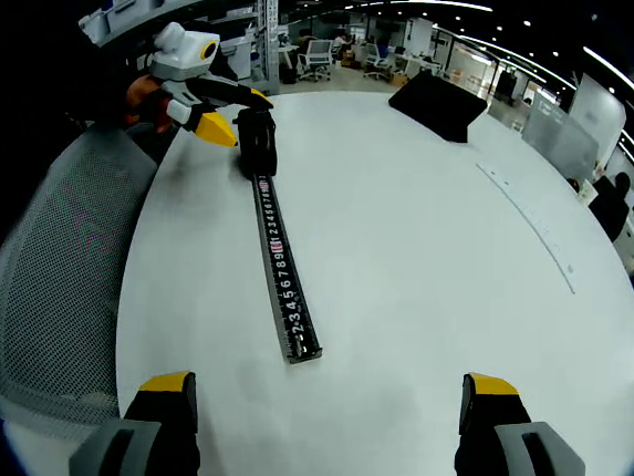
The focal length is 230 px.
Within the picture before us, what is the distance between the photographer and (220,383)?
144 mm

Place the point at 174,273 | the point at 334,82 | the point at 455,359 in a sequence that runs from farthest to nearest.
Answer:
the point at 334,82
the point at 174,273
the point at 455,359

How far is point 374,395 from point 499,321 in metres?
0.15

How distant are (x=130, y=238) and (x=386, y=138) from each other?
17.41 inches

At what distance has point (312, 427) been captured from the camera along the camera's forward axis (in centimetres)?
12.5

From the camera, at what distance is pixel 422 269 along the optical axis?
0.687ft

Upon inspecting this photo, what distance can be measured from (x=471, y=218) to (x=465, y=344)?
171 millimetres

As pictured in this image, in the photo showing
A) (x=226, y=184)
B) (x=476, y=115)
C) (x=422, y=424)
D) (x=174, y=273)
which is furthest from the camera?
(x=476, y=115)

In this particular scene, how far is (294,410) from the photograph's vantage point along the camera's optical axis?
0.13 m

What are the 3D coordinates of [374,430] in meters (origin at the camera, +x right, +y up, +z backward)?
(0.040, -0.137, -0.123)

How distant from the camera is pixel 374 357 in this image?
16.0 cm

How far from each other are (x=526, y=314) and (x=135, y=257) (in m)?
0.46

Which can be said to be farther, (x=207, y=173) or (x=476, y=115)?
(x=476, y=115)

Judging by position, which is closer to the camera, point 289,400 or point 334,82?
point 289,400

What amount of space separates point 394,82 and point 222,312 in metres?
4.22

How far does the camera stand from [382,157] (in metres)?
0.33

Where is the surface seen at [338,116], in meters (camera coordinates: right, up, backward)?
(0.039, 0.246, -0.428)

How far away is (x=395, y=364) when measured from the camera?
6.09 inches

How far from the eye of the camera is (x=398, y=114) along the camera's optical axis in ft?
1.53

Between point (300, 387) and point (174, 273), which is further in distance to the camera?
point (174, 273)

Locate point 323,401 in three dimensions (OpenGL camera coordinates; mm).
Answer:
(3, -116, -138)

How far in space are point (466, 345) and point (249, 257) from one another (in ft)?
0.72

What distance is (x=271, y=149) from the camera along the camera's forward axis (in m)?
0.29
